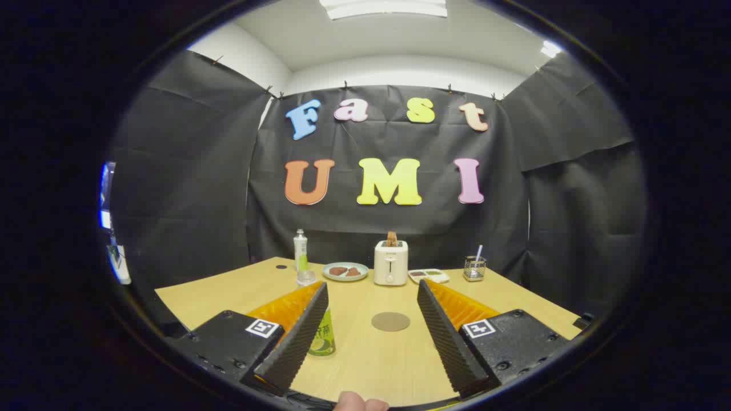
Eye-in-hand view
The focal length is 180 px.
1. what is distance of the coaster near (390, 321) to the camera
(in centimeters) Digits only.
36
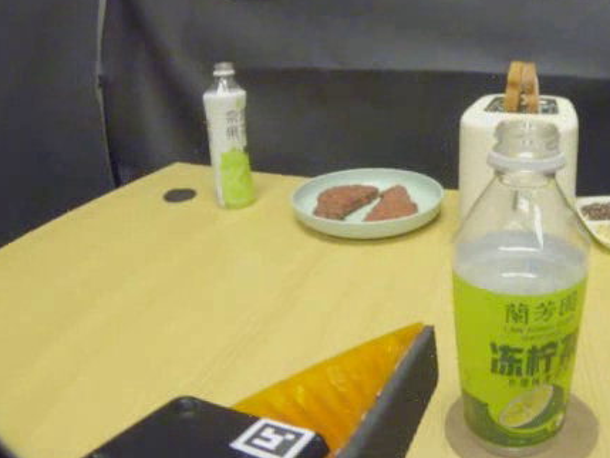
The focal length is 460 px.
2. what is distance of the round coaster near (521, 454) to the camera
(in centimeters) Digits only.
21
